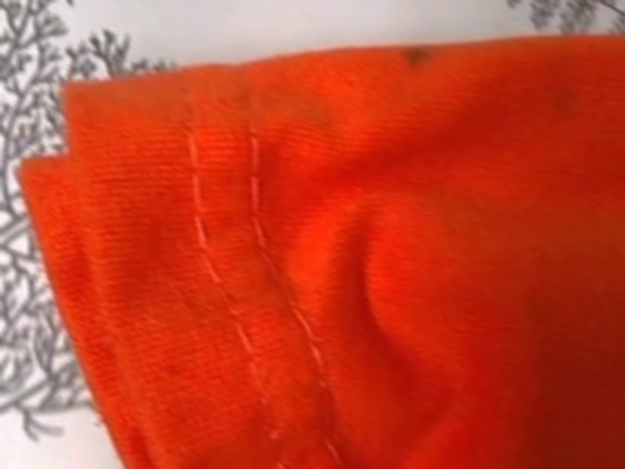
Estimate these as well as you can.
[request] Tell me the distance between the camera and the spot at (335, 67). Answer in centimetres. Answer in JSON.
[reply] {"estimate_cm": 9.2}
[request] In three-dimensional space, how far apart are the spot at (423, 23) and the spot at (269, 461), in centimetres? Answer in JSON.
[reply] {"estimate_cm": 5.3}
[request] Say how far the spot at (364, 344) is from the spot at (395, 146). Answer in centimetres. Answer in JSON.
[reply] {"estimate_cm": 2.1}
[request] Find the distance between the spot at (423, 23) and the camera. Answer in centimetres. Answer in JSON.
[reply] {"estimate_cm": 10.1}
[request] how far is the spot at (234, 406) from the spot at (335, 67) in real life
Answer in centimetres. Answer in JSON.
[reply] {"estimate_cm": 3.7}
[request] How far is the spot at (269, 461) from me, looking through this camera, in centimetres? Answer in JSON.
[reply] {"estimate_cm": 8.1}
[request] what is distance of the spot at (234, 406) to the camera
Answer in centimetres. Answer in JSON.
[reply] {"estimate_cm": 8.2}
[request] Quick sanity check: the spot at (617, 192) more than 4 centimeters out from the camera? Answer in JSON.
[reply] {"estimate": true}
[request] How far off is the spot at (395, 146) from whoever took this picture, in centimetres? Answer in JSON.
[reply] {"estimate_cm": 9.1}
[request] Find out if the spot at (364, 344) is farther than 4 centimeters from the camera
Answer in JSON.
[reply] {"estimate": true}
